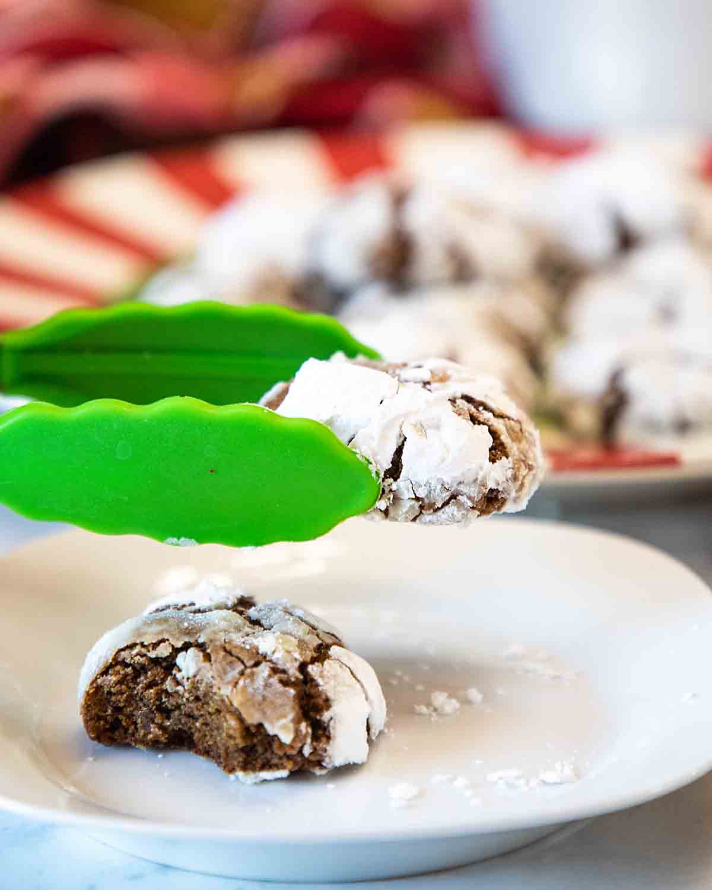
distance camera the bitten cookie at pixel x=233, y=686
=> 27.3 cm
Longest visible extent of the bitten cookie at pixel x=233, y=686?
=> 4.6 cm
